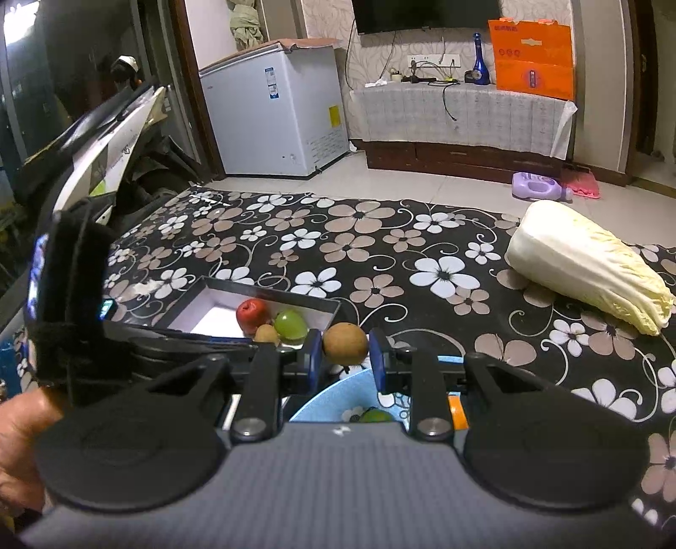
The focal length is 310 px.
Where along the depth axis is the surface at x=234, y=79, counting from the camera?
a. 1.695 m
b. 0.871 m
a
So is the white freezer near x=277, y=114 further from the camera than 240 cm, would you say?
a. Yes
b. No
b
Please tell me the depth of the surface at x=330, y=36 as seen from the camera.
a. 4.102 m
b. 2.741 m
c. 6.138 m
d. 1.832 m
d
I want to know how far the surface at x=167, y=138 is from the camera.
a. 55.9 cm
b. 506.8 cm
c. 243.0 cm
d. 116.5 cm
d
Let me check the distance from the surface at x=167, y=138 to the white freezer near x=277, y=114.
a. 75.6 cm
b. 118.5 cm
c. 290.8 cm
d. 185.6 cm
a
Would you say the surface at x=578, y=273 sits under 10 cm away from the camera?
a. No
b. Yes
a
